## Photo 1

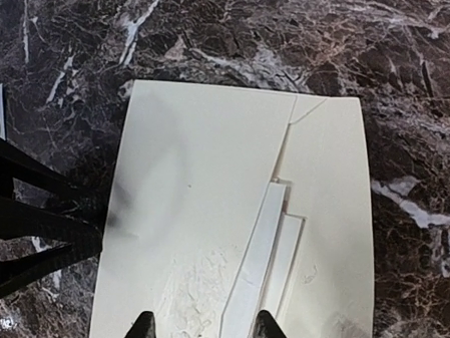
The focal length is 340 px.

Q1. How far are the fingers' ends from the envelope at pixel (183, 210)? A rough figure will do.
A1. Something like 8 centimeters.

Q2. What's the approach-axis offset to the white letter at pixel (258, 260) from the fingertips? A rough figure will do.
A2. I'd say 5 centimeters.

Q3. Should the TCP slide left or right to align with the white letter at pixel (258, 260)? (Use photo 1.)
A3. Right, judging by the image.

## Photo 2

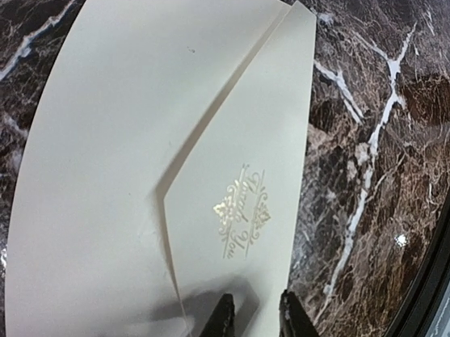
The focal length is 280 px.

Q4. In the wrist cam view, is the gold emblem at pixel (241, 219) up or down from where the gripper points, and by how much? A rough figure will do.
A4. Estimate: 2 centimeters up.

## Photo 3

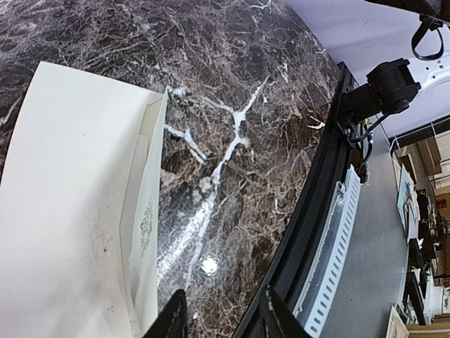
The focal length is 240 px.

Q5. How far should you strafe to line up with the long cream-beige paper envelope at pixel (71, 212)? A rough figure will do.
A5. About 9 centimeters to the left, I think.

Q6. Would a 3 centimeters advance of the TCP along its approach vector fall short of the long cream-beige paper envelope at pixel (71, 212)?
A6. yes

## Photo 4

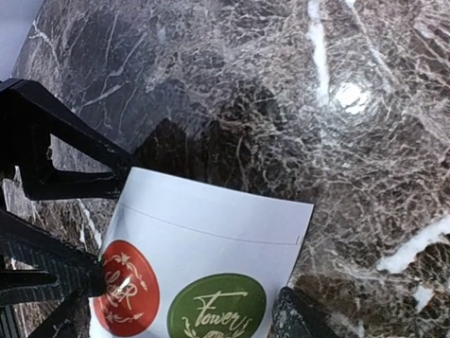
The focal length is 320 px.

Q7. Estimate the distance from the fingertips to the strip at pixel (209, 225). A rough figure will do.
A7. The fingertips are 3 centimeters from the strip at pixel (209, 225).

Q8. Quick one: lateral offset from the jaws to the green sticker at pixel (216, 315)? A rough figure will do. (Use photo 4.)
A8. Something like 1 centimeter to the right.

